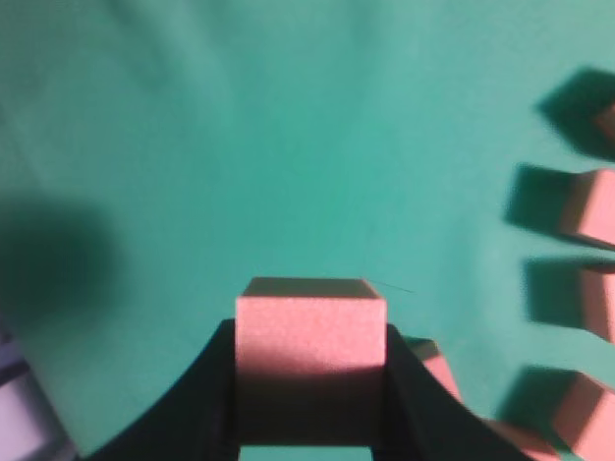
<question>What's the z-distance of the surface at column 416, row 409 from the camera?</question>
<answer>Depth: 8.1 cm.</answer>
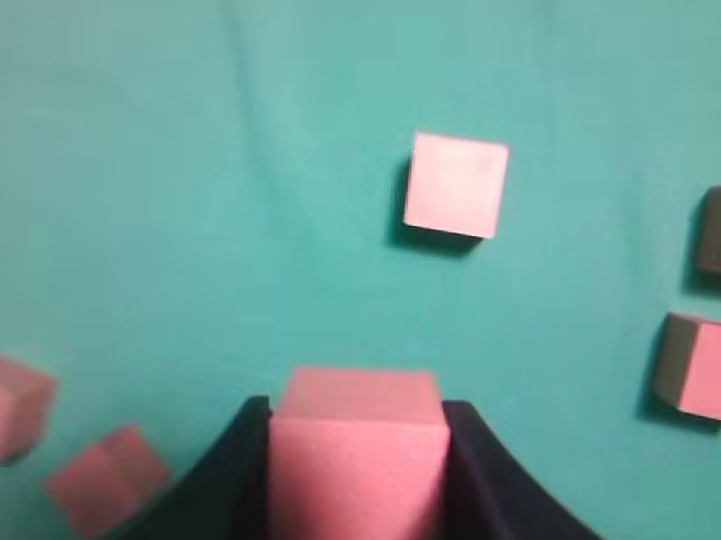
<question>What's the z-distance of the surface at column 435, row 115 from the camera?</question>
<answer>Depth: 24.7 cm.</answer>
